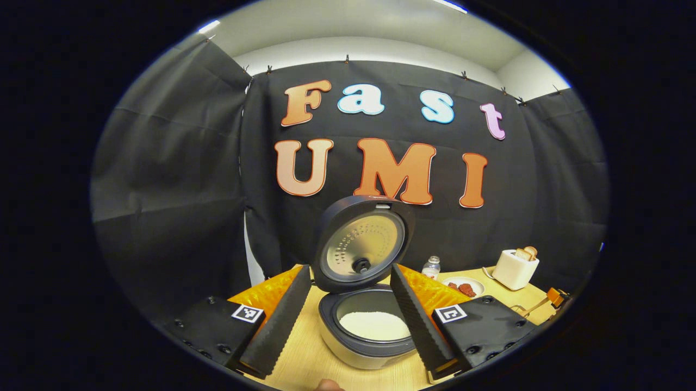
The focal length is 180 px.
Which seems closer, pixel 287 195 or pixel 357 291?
pixel 357 291

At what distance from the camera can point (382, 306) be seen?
0.321 meters

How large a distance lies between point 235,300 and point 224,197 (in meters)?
0.829

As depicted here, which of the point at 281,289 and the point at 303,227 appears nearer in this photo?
the point at 281,289

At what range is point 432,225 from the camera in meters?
0.707

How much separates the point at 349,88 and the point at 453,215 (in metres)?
0.872

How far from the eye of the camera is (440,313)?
0.060m

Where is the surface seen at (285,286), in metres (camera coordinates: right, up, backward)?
(-0.045, -0.073, -0.106)

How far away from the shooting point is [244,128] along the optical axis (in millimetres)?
800

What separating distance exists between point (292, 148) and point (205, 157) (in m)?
0.439

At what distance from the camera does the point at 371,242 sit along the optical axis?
0.327 meters

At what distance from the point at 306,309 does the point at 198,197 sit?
0.664 m

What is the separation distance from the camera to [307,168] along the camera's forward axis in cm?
77.3

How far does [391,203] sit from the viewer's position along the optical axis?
29.2cm

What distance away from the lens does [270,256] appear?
0.902 metres

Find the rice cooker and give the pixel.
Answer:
[364,336]

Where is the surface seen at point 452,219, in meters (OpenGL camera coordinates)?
(0.483, -0.111, -0.695)

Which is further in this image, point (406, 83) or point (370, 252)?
point (406, 83)
